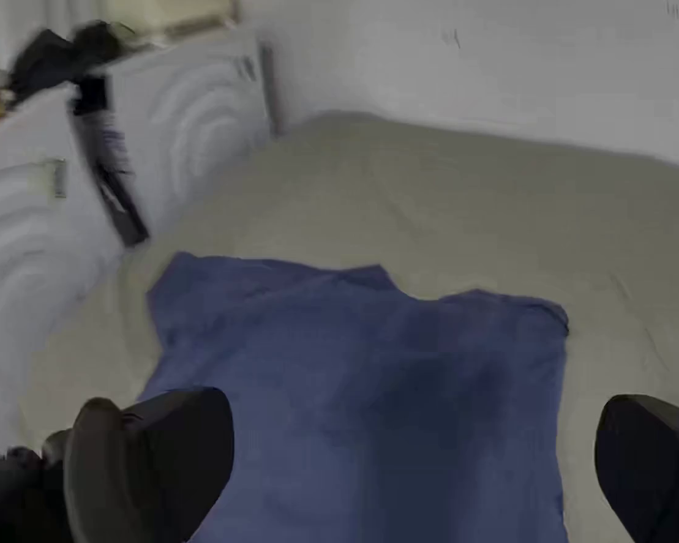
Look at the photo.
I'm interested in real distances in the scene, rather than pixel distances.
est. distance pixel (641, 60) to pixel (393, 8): 74.1 centimeters
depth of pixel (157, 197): 76.7 centimeters
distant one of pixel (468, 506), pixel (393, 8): pixel (393, 8)
